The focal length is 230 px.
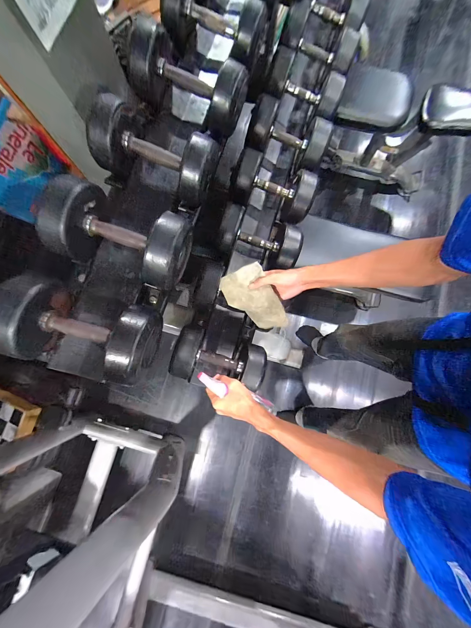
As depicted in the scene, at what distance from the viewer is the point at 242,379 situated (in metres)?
0.693

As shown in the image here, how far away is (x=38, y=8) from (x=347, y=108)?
46.03 inches

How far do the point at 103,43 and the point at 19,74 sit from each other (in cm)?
24.9

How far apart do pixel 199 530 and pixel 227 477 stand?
0.295 m

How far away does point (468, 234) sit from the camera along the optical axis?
34.6 centimetres

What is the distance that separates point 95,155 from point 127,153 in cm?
6.8

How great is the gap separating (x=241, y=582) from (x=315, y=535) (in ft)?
1.446

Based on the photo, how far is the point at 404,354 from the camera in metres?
0.581

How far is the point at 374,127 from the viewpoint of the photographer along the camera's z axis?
4.003ft

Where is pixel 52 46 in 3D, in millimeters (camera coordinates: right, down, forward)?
(-423, -618, 541)

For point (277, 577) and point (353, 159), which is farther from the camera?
point (353, 159)

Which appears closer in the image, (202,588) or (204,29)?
(204,29)

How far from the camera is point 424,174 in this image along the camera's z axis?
156.7cm

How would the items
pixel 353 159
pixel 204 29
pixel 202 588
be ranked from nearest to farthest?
pixel 204 29
pixel 202 588
pixel 353 159

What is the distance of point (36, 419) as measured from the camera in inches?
38.68

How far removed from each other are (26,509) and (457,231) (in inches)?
68.58

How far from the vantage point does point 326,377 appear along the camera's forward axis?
4.618 feet

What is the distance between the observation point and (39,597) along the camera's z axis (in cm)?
43.1

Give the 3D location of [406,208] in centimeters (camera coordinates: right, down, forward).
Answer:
(115.3, -71.2, 158.1)

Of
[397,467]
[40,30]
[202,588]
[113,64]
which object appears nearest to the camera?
[397,467]

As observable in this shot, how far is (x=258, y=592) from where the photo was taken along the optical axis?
114.2 centimetres

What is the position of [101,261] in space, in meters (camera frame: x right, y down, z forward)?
(-0.310, -0.122, 0.541)

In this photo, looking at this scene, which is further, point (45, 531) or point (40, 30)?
point (45, 531)
